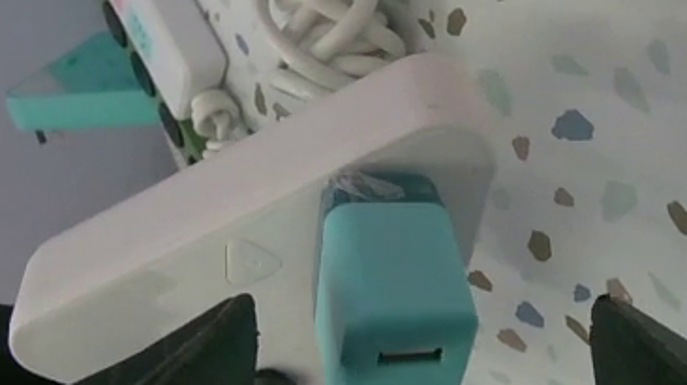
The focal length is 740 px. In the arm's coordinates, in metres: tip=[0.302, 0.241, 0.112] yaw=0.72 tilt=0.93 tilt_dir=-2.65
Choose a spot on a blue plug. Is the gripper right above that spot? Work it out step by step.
Blue plug: pixel (396, 314)
Spot straight below the gripper: (422, 310)
Gap right in the image ≈ 0.005 m, ignoring height (the point only appears left of the landing spot because of the viewpoint)
Gap up in the image ≈ 0.010 m
Image right, in the arm's axes = (cos(yaw), sin(yaw)) = (cos(0.72), sin(0.72)) = (0.752, 0.659)
Image up, in the arm's axes = (-sin(yaw), cos(yaw)) = (-0.659, 0.752)
Move = gap right × image right + gap up × image up = 0.005 × (0.752, 0.659) + 0.010 × (-0.659, 0.752) = (-0.003, 0.011) m
Goal = tip + move = (0.302, 0.241) + (-0.003, 0.011) = (0.299, 0.252) m
Distance to move = √((-0.003)² + 0.011²) = 0.011 m
Lined up (within 0.02 m)? 0.011 < 0.02, so yes
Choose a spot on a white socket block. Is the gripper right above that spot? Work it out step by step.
White socket block: pixel (229, 228)
Spot straight below the gripper: (422, 310)
Gap right in the image ≈ -0.048 m
Gap up in the image ≈ 0.000 m
Image right, in the arm's axes = (cos(yaw), sin(yaw)) = (cos(0.72), sin(0.72)) = (0.752, 0.659)
Image up, in the arm's axes = (-sin(yaw), cos(yaw)) = (-0.659, 0.752)
Move = gap right × image right + gap up × image up = -0.048 × (0.752, 0.659) + 0.000 × (-0.659, 0.752) = (-0.036, -0.032) m
Goal = tip + move = (0.302, 0.241) + (-0.036, -0.032) = (0.266, 0.209) m
Distance to move = √((-0.036)² + (-0.032)²) = 0.048 m
Lined up (within 0.02 m)? 0.048 ≥ 0.02, so no
